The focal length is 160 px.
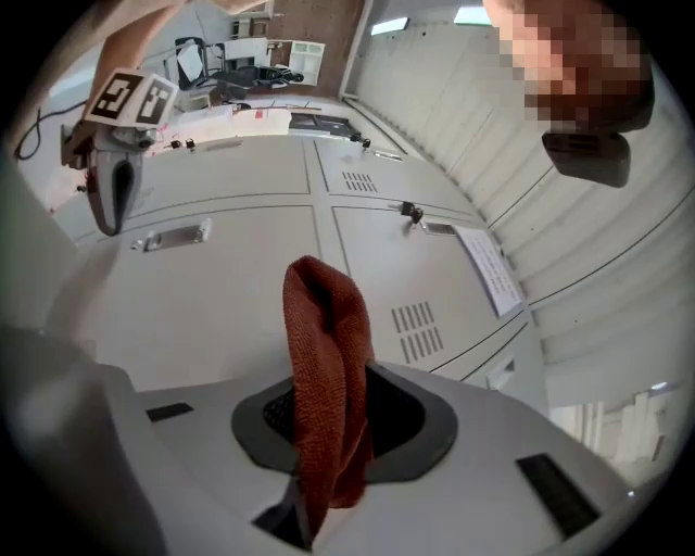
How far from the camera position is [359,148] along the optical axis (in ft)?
1.31

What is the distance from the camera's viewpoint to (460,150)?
1290mm

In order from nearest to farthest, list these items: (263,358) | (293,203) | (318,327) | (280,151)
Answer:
1. (318,327)
2. (263,358)
3. (293,203)
4. (280,151)

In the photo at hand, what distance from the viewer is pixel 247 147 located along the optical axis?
28.5 centimetres

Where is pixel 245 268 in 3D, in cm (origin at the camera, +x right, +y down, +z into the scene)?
(-11.6, -0.9, 16.8)

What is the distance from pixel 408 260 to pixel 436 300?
0.07 metres

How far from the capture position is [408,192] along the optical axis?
13.39 inches

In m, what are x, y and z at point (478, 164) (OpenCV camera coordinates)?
(1.276, -1.108, 1.168)

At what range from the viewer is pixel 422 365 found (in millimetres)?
170

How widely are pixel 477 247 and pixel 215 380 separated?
502 millimetres

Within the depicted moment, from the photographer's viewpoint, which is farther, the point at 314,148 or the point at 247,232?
the point at 314,148

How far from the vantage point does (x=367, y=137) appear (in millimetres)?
2402

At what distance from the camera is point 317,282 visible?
0.11 meters

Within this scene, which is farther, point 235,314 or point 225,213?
point 225,213

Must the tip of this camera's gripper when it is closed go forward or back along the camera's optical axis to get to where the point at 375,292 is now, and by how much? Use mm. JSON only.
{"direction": "forward", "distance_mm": 91}

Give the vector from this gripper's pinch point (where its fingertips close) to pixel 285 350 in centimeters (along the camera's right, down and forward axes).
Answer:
(-5.3, 1.6, 3.6)

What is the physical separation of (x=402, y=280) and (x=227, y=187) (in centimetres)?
31.4

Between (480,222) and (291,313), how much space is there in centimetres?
56.8

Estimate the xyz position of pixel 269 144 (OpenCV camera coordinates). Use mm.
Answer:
(-187, -314, 305)

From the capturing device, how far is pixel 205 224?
177 millimetres

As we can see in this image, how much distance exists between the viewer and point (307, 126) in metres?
2.35

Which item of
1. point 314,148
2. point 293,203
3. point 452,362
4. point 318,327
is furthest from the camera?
point 314,148

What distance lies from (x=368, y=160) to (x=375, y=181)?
0.11 meters

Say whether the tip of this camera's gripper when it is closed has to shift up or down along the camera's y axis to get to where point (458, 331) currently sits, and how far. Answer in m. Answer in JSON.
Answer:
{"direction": "down", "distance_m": 0.026}

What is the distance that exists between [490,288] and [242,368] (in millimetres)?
410

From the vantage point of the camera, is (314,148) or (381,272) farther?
(314,148)

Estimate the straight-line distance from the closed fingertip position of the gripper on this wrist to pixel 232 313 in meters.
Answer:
0.12
